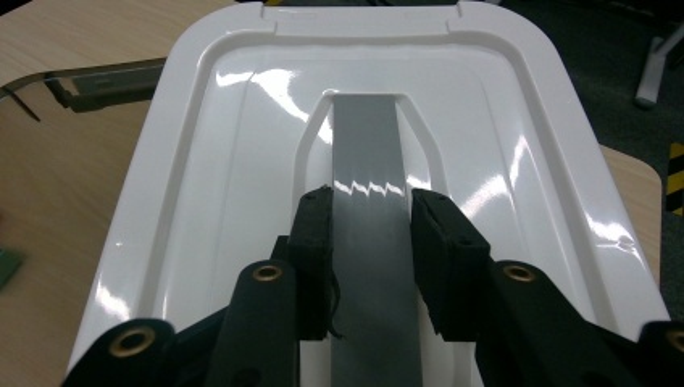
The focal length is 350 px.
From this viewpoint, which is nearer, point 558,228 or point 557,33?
point 558,228

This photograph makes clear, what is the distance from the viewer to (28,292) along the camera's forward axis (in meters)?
0.27

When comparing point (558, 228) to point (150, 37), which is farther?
point (150, 37)

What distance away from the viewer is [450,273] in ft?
0.25

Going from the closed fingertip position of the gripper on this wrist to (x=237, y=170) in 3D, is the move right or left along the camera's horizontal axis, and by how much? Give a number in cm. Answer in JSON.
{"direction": "left", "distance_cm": 5.6}

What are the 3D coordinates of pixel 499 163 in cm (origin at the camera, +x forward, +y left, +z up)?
(15.7, -7.1, 1.3)

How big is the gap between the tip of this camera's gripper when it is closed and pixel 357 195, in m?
0.01

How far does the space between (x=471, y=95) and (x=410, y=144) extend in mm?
44

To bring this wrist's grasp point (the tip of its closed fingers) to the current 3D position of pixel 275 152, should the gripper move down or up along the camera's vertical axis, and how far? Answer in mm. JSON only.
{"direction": "up", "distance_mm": 26}

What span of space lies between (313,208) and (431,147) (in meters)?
0.09

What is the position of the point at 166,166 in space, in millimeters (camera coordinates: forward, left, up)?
(146, 73, 11)

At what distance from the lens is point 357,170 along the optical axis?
0.442 feet

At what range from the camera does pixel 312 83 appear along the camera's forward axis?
0.18m

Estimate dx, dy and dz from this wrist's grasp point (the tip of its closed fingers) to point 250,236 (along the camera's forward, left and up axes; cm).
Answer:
(2.3, 4.4, -1.0)

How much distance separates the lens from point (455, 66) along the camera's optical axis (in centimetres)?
18.6

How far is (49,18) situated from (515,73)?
1.874 ft

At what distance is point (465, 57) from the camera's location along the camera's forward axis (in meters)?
0.19

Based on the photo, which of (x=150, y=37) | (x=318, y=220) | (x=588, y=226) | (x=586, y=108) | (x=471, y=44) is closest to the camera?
(x=318, y=220)

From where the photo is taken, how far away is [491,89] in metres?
0.18

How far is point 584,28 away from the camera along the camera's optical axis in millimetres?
1624

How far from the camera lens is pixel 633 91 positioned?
4.607 feet

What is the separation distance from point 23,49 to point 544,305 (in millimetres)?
587

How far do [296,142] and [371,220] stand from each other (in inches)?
2.64

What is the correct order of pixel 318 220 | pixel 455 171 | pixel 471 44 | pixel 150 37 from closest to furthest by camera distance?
pixel 318 220
pixel 455 171
pixel 471 44
pixel 150 37

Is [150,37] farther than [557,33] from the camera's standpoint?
No

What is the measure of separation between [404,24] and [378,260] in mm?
145

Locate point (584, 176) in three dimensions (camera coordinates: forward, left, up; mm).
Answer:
(137, -96, 7)
